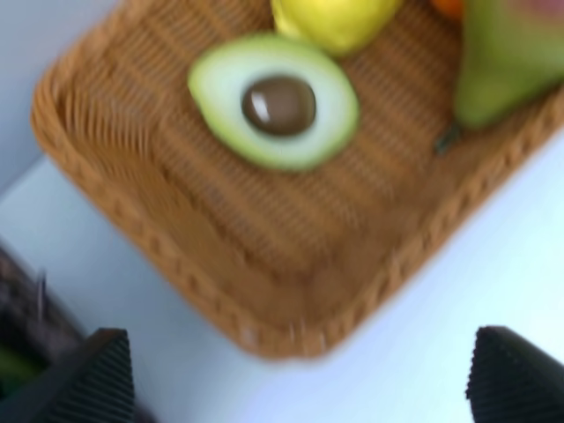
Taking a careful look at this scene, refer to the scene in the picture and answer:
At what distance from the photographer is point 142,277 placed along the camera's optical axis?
0.31 meters

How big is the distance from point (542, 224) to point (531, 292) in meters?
0.04

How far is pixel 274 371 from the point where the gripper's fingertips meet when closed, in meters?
0.18

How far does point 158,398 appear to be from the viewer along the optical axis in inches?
11.78

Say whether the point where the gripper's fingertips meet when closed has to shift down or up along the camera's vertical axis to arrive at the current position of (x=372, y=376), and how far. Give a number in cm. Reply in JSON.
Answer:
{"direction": "down", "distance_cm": 5.9}

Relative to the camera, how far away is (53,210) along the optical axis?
1.044ft

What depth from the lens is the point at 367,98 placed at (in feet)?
1.08

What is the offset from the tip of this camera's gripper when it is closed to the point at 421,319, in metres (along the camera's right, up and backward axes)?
(0.072, -0.028, -0.178)

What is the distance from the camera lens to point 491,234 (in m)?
0.31

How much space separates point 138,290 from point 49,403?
227 millimetres

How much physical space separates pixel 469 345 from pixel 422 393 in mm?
37

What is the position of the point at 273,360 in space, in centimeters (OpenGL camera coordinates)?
(-0.7, -6.9, -25.3)

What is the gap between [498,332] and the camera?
11.4cm

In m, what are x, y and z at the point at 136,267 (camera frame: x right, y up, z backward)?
(-0.089, -0.030, -0.313)

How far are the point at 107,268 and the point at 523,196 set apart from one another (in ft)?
0.80

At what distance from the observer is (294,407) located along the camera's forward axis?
0.30 metres

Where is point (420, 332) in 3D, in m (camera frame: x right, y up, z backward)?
(0.074, -0.066, -0.301)

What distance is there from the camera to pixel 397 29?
0.33m

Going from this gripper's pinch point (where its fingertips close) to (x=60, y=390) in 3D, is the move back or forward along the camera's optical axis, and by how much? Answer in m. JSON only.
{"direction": "back", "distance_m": 0.032}

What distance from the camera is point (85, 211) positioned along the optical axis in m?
0.32

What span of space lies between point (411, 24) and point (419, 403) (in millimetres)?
225
